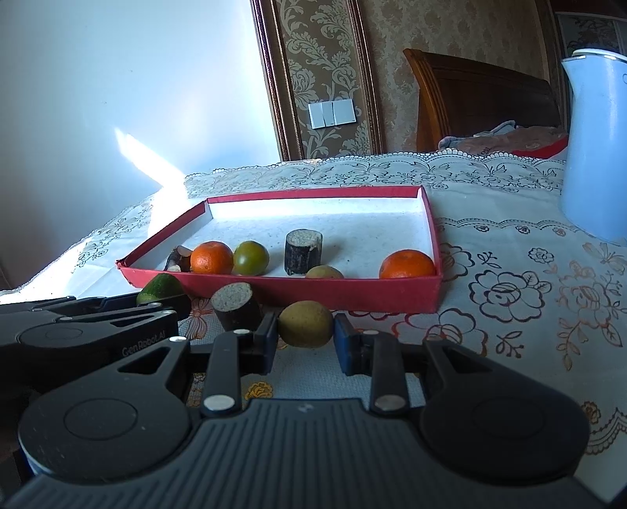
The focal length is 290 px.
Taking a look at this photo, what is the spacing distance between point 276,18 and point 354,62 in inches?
12.84

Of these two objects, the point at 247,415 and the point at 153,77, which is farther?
the point at 153,77

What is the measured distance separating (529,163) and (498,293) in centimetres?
45.4

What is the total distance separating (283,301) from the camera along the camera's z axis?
0.744 ft

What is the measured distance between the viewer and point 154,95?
755mm

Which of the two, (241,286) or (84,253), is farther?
(84,253)

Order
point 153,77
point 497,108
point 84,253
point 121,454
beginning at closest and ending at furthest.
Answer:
point 121,454
point 84,253
point 153,77
point 497,108

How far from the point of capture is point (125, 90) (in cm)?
71.0

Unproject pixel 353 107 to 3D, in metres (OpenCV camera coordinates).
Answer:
(0.177, -0.509, 0.961)

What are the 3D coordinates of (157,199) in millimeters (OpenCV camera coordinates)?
(-358, -117, 642)

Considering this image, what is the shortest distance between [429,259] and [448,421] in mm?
170

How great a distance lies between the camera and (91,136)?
71.7 cm

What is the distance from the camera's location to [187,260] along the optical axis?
0.897ft

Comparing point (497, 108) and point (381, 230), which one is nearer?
point (381, 230)

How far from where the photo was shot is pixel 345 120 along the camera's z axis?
3.162 ft

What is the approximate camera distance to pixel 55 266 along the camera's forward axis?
0.41 m

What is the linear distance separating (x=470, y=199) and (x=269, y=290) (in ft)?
0.99

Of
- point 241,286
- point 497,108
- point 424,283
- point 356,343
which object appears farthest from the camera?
point 497,108

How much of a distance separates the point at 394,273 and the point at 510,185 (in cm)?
35.3

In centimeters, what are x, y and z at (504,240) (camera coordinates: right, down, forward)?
(20.9, -0.8, 25.4)

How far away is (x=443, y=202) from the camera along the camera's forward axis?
356 millimetres

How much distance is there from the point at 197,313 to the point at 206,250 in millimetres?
62

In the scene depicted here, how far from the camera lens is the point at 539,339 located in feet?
0.47
